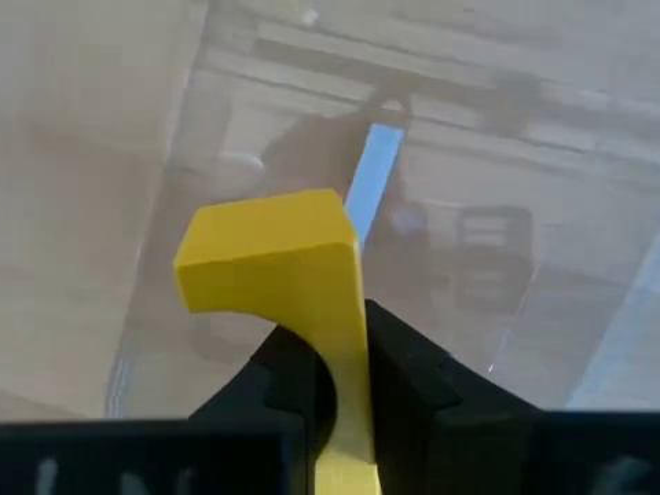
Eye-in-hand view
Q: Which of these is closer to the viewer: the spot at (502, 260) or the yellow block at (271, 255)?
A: The yellow block at (271, 255).
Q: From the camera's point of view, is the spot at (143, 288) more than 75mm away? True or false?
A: True.
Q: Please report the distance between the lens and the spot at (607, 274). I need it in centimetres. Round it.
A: About 12cm.
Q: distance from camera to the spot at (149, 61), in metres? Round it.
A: About 0.11m.
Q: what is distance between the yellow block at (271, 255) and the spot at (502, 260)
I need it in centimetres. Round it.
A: About 7cm.
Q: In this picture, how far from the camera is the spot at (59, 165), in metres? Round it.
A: About 0.11m.
